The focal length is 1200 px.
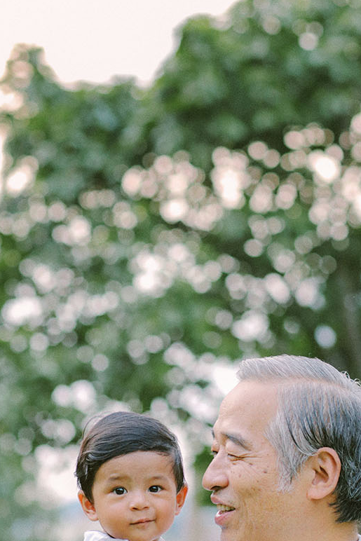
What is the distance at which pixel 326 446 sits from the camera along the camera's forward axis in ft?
7.14

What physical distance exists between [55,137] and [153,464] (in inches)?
309

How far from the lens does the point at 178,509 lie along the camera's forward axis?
2.46 metres

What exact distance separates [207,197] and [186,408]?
1.91 m

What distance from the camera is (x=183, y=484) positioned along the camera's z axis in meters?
2.52

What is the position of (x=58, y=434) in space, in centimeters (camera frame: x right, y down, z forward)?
(-95, 128, 933)

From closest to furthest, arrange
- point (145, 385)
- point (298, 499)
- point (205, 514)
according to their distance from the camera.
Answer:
point (298, 499)
point (145, 385)
point (205, 514)

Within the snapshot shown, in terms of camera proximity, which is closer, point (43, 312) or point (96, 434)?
point (96, 434)

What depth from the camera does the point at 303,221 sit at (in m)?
9.63

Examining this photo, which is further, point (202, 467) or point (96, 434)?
point (202, 467)

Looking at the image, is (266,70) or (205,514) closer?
(266,70)

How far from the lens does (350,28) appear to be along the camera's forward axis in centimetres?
952

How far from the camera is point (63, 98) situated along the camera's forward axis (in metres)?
10.2

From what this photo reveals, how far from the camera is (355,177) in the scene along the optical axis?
10.1 m

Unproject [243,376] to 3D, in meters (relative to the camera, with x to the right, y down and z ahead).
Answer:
(0.12, 0.20, 2.30)

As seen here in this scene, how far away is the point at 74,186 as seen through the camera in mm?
9881

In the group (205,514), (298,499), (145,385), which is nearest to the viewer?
(298,499)

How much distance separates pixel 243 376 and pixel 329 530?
0.33 metres

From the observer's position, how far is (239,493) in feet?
7.07

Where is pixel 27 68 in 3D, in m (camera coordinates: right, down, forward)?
(-1.30, -1.72, 10.34)

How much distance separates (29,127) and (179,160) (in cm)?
131

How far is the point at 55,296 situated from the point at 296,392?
7806mm

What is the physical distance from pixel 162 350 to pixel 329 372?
6654 mm
